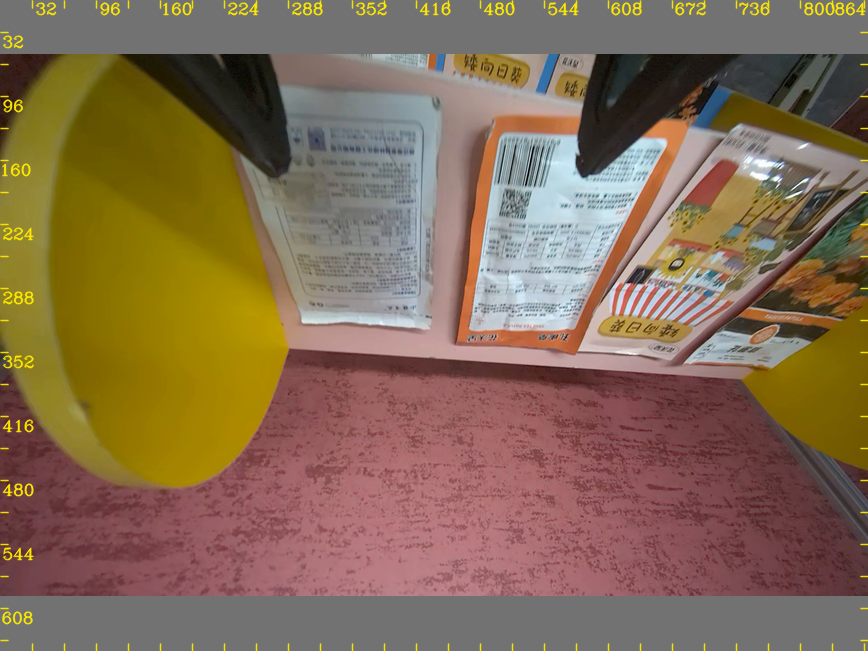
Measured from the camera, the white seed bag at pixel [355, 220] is 18.8cm away.
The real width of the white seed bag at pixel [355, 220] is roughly 10.5cm.
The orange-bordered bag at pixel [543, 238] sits 19.9cm from the camera.
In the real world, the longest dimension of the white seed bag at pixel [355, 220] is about 15.0cm.
